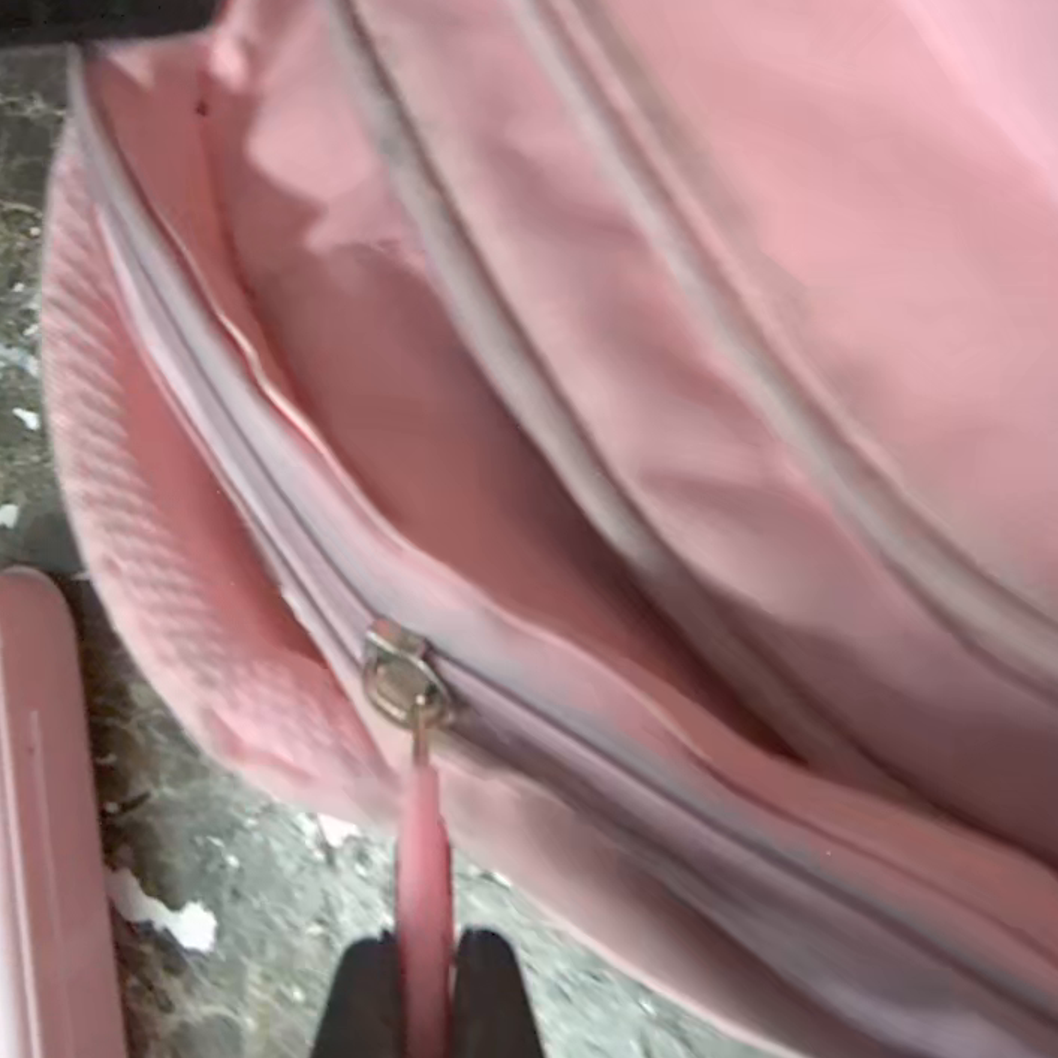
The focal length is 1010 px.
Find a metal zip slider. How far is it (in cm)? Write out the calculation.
Position in the image: (410, 690)
Edges: (367, 634), (441, 727)
Size in pixels = √((441 − 367)² + (727 − 634)²) = 119 px
True size ≈ 1.4 cm
Depth = focal length × true size ÷ size in pixels = 1010 × 1.4 ÷ 119 = 11.9 cm
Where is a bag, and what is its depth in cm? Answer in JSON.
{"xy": [968, 235], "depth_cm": 10.8}
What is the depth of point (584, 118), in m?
0.126
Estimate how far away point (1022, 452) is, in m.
0.106
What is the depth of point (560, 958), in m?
0.174
